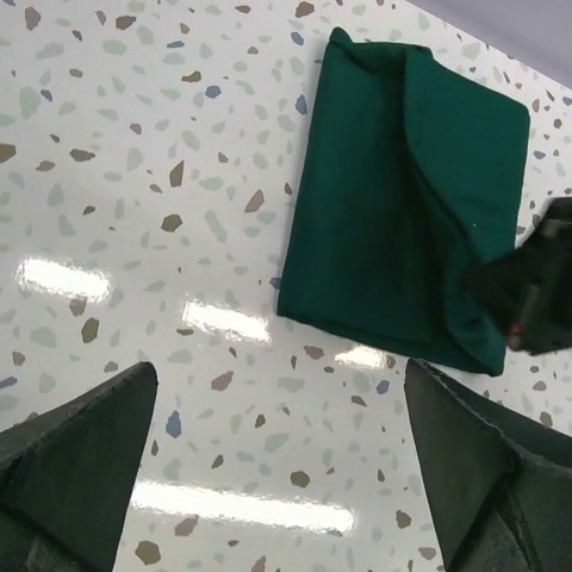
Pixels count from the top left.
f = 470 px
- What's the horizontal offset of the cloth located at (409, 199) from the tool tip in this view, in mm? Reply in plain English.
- For the fingers to line up with the cloth located at (409, 199), the hand should shift 112 mm right.
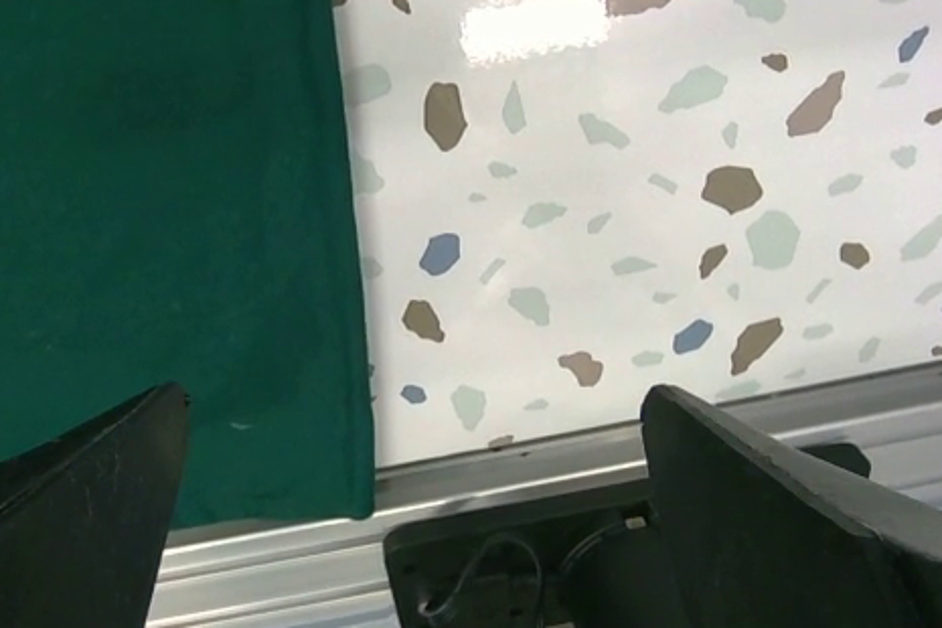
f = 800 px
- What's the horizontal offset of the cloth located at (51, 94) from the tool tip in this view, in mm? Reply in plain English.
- For the fingers to line up with the cloth located at (51, 94), the hand should shift 99 mm left.
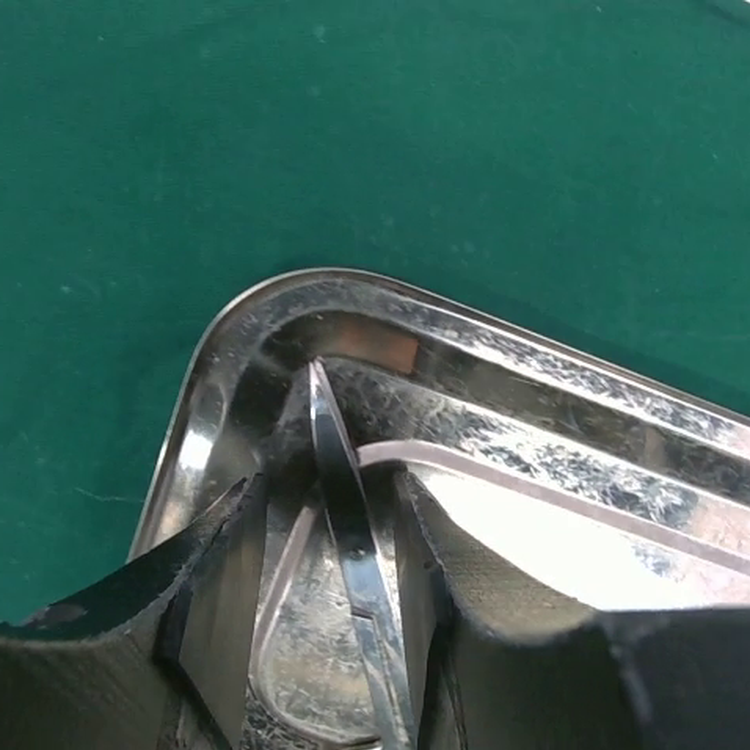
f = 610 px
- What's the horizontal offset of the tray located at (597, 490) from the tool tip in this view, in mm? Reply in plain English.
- For the fingers to line up with the tray located at (597, 490), the hand should shift 67 mm right.
